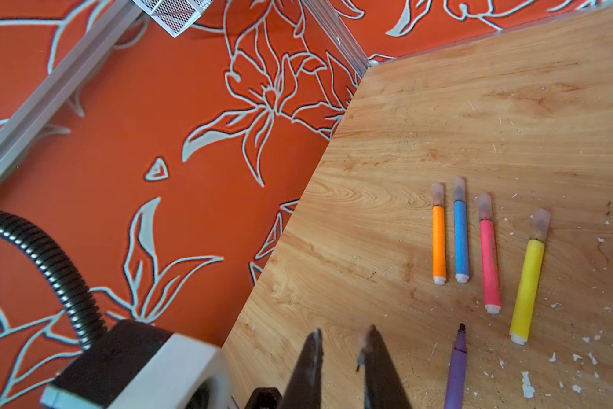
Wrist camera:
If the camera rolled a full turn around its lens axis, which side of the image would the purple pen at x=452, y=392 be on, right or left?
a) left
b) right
b
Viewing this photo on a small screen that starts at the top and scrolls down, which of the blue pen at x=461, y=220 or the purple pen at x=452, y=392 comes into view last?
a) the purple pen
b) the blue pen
a
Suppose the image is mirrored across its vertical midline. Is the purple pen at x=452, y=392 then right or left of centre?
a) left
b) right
a
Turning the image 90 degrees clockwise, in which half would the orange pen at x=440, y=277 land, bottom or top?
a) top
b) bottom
b
